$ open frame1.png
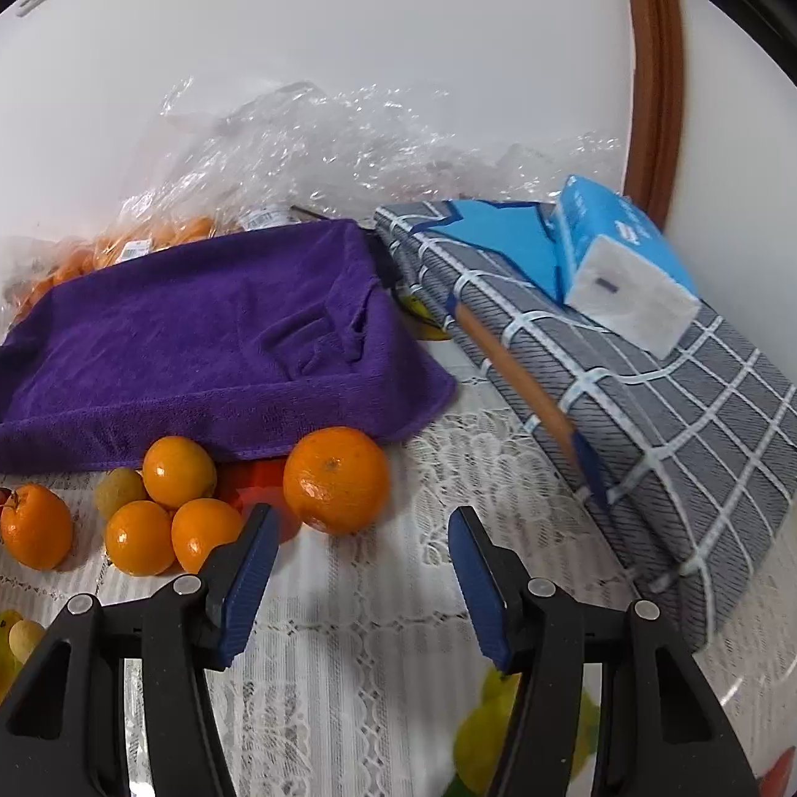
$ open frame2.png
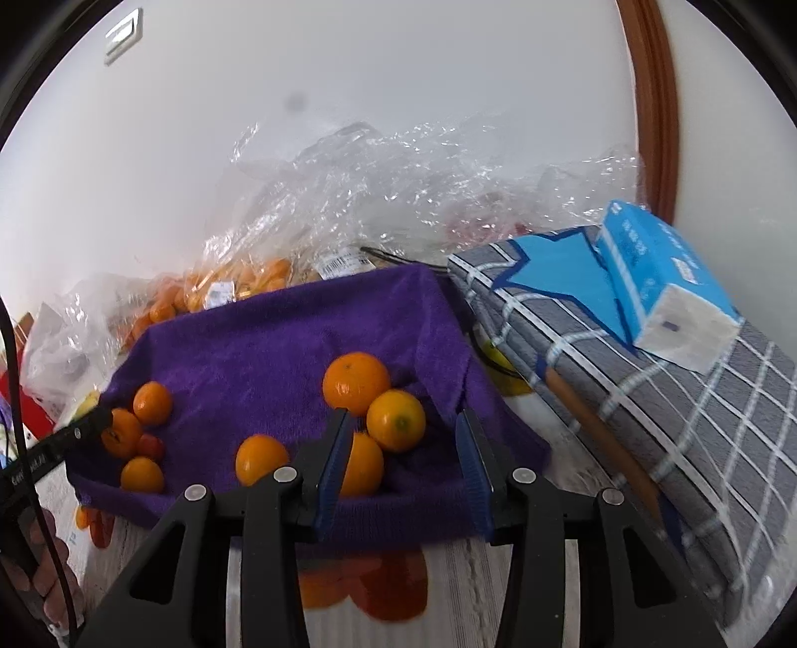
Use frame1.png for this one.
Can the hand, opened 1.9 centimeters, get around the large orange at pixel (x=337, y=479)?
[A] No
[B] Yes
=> A
